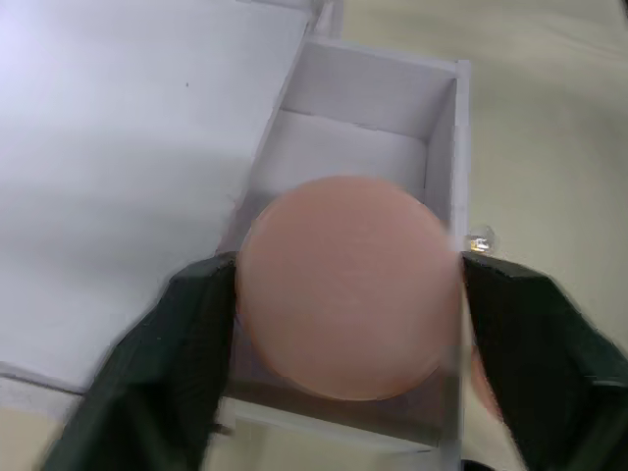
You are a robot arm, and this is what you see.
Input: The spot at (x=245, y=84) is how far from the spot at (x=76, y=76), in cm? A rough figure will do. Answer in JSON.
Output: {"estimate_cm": 6}
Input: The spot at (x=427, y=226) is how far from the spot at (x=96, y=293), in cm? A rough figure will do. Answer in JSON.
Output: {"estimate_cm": 8}
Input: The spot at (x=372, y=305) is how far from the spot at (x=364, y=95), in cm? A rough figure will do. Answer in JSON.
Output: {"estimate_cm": 11}
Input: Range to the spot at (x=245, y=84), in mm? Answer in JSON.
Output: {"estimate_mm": 136}
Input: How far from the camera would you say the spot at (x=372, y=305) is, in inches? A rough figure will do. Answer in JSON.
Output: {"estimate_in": 4}
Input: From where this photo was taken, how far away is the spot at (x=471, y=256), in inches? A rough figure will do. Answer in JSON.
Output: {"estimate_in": 4}
